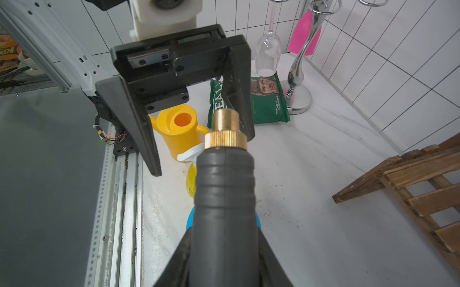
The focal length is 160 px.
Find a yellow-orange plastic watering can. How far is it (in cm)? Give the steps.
Location: (176, 124)
Edges: (162, 137), (196, 114)
Size in pixels = sqrt((196 - 162)^2 + (137 - 114)^2) = 41 px
Actual size ≈ 9.2 cm
Depth = focal length * actual size / size in pixels = 160 * 9.2 / 41 = 35.9 cm
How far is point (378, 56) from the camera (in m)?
0.492
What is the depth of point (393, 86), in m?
0.475
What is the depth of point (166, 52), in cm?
13.1
